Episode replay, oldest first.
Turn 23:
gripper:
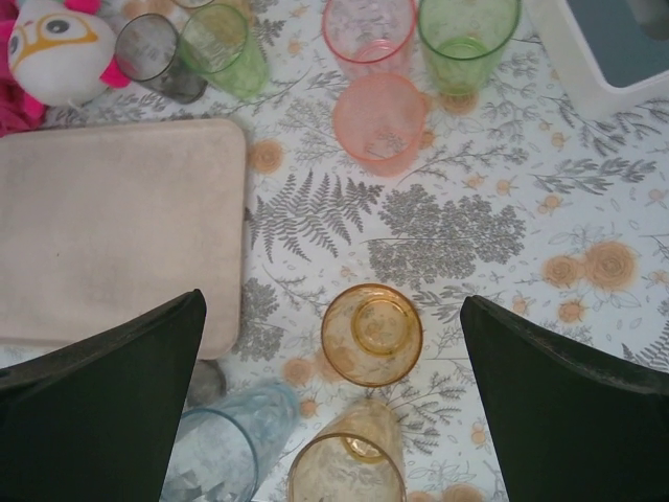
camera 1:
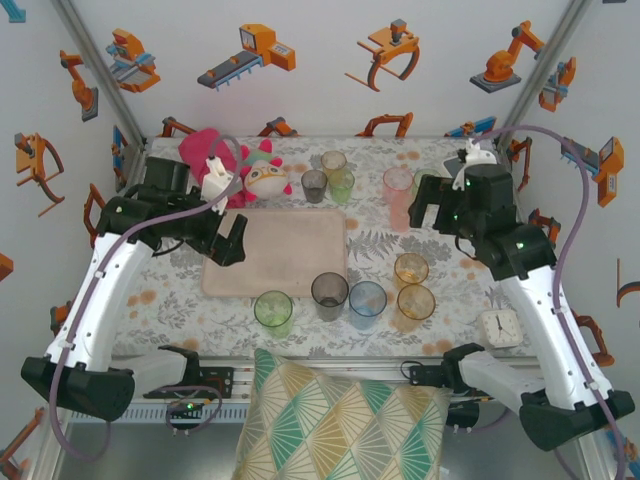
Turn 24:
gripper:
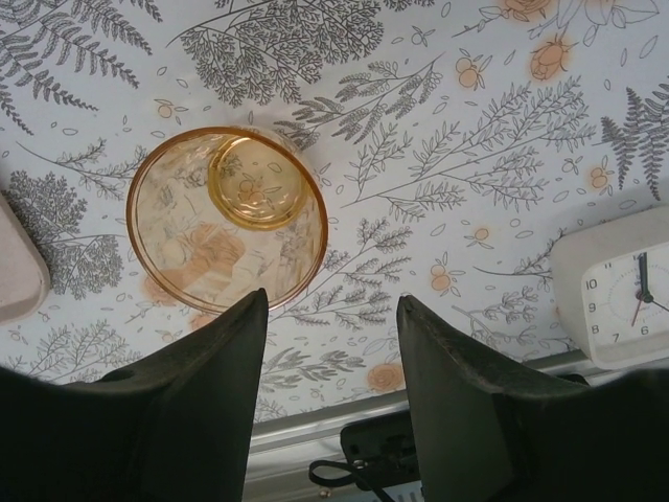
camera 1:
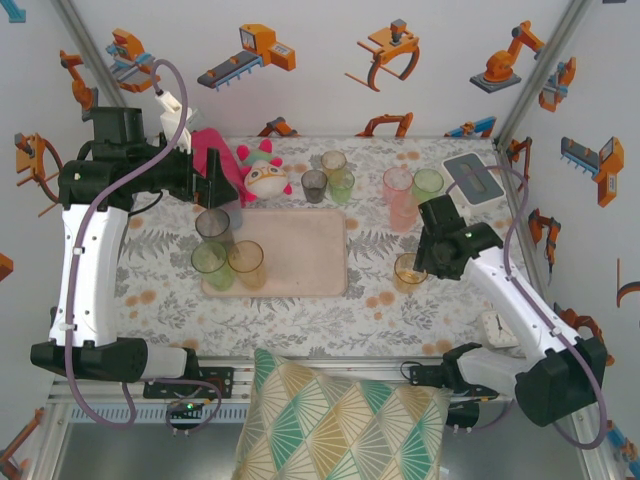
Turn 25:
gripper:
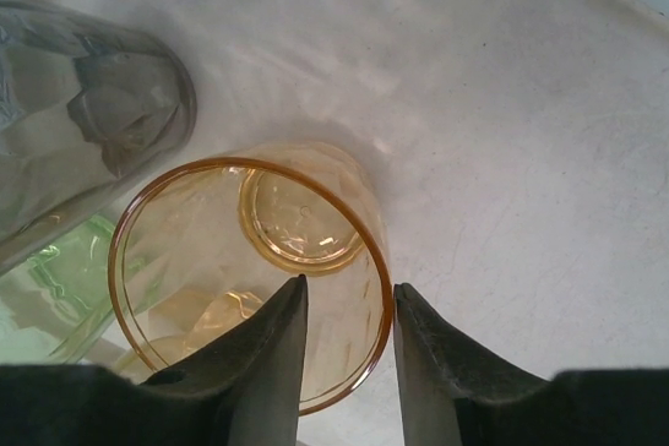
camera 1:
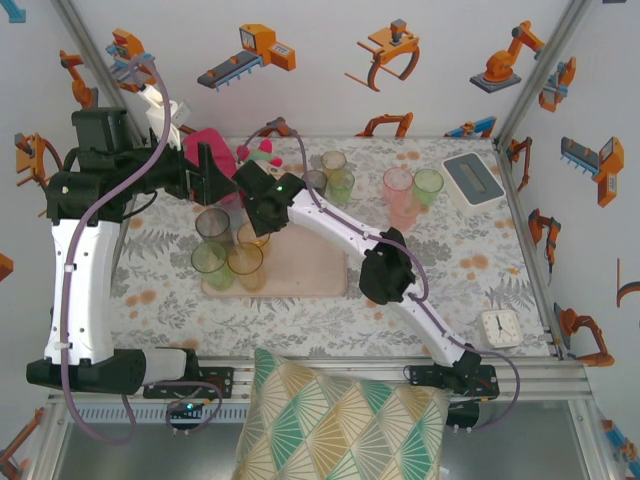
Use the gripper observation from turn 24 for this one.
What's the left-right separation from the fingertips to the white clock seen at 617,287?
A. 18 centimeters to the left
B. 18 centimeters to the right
B
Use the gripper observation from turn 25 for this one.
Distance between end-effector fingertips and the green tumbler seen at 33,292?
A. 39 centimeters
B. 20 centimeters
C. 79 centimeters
B
